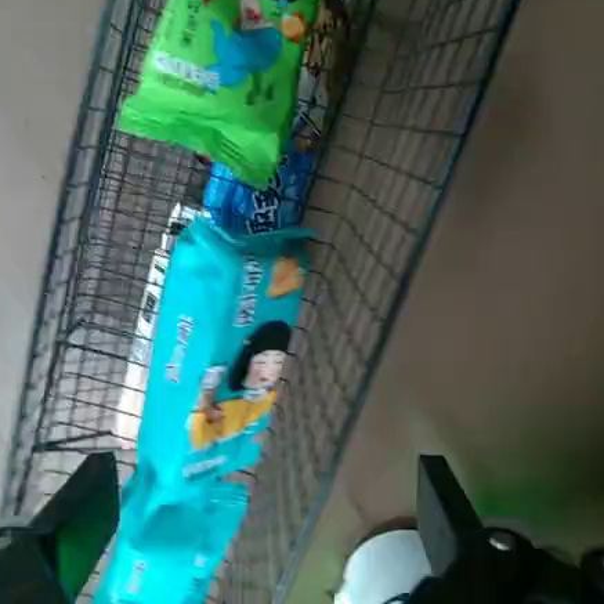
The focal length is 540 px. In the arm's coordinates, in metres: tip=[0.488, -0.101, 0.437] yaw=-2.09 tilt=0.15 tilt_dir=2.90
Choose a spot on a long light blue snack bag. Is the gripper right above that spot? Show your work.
Long light blue snack bag: at (219, 382)
Going straight down, the gripper lands at: (273, 377)
Offset right in the picture ≈ -0.018 m
Offset up in the picture ≈ 0.009 m
Picture right, in the arm's axes = (cos(yaw), sin(yaw)) = (cos(-2.09), sin(-2.09)) = (-0.496, -0.868)
Picture up, in the arm's axes = (-sin(yaw), cos(yaw)) = (0.868, -0.496)
Move = offset right × picture right + offset up × picture up = -0.018 × (-0.496, -0.868) + 0.009 × (0.868, -0.496) = (0.017, 0.011) m
Target = tip + move = (0.488, -0.101) + (0.017, 0.011) = (0.505, -0.090) m
Distance to move = √(0.017² + 0.011²) = 0.02025 m
Lined up (within 0.02 m)? 0.02025 ≥ 0.02, so no
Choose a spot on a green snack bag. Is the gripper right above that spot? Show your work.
Green snack bag: at (231, 50)
Going straight down, the gripper lands at: (273, 377)
Offset right in the picture ≈ -0.010 m
Offset up in the picture ≈ 0.118 m
Picture right, in the arm's axes = (cos(yaw), sin(yaw)) = (cos(-2.09), sin(-2.09)) = (-0.496, -0.868)
Picture up, in the arm's axes = (-sin(yaw), cos(yaw)) = (0.868, -0.496)
Move = offset right × picture right + offset up × picture up = -0.010 × (-0.496, -0.868) + 0.118 × (0.868, -0.496) = (0.107, -0.050) m
Target = tip + move = (0.488, -0.101) + (0.107, -0.050) = (0.595, -0.151) m
Distance to move = √(0.107² + (-0.050)²) = 0.118 m
Lined up (within 0.02 m)? 0.118 ≥ 0.02, so no
